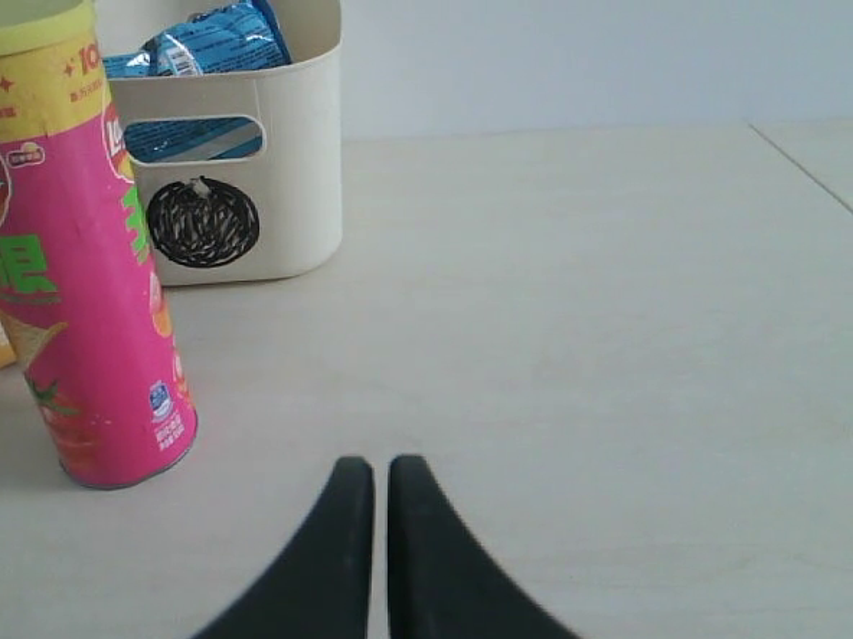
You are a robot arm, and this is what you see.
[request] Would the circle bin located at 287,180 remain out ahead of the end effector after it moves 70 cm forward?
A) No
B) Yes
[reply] A) No
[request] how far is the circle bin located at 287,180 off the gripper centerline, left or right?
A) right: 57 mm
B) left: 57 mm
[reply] B) left: 57 mm
